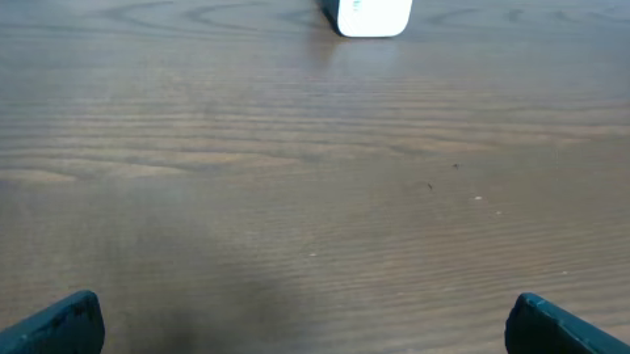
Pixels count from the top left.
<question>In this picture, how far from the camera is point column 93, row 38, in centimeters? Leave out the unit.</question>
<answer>40.8</answer>
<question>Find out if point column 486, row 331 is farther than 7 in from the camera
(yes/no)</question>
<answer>Yes</answer>
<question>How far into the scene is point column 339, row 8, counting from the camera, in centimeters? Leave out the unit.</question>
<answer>46.3</answer>
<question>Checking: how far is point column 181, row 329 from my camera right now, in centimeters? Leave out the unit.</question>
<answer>22.6</answer>
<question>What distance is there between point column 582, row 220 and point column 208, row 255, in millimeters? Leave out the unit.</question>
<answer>283</answer>
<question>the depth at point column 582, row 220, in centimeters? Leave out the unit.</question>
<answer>33.5</answer>
